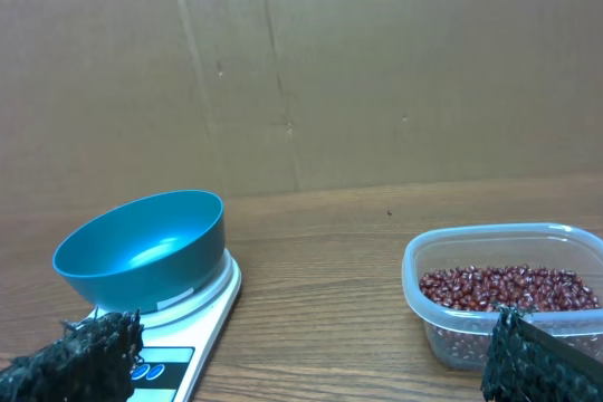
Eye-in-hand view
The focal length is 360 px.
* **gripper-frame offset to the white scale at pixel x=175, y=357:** left by 124 mm, then down by 185 mm, then forward by 156 mm
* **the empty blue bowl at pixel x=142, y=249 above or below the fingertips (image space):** above
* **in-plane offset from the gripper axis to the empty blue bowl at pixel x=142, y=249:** left by 215 mm, then down by 166 mm
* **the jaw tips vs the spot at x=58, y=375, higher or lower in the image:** higher
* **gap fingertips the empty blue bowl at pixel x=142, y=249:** 405 mm
